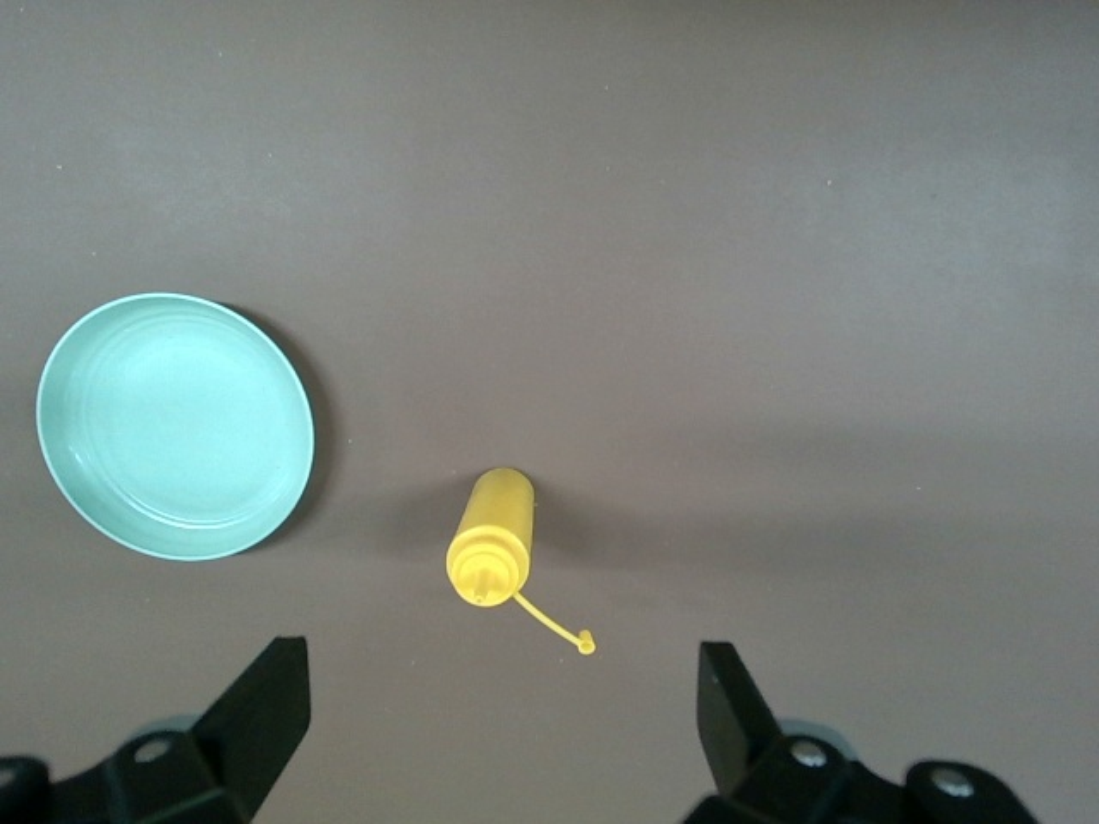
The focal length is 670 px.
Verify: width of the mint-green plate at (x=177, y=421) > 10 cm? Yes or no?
Yes.
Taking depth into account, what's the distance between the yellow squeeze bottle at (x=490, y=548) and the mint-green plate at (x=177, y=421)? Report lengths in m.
Roughly 0.289 m.
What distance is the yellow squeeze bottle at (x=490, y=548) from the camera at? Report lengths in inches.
14.3 in, roughly.
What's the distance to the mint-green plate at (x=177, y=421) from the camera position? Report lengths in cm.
Around 49.5 cm.
